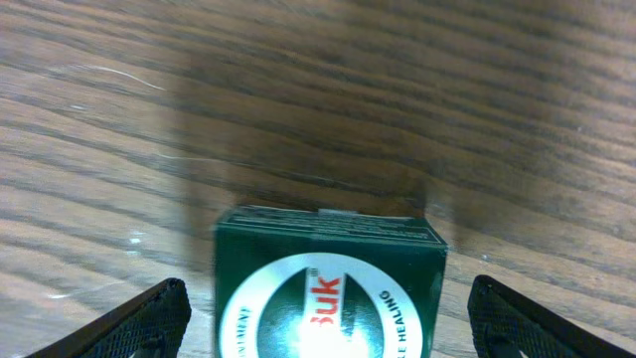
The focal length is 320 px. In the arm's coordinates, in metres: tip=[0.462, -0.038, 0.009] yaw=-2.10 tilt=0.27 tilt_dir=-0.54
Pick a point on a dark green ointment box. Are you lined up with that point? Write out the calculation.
Dark green ointment box: pixel (330, 274)
Spot straight below the gripper: (317, 294)
Gap right in the picture ≈ 0.003 m
Gap up in the picture ≈ 0.010 m
Picture right, in the arm's axes = (cos(yaw), sin(yaw)) = (cos(-2.10), sin(-2.10)) = (-0.505, -0.863)
Picture up, in the arm's axes = (-sin(yaw), cos(yaw)) = (0.863, -0.505)
Move = gap right * picture right + gap up * picture up = 0.003 * (-0.505, -0.863) + 0.010 * (0.863, -0.505) = (0.007, -0.008) m
New position = tip + move = (0.462, -0.038) + (0.007, -0.008) = (0.469, -0.046) m
Length of the move = sqrt(0.007^2 + (-0.008)^2) = 0.011 m
Lined up (within 0.02 m)? 0.011 < 0.02, so yes
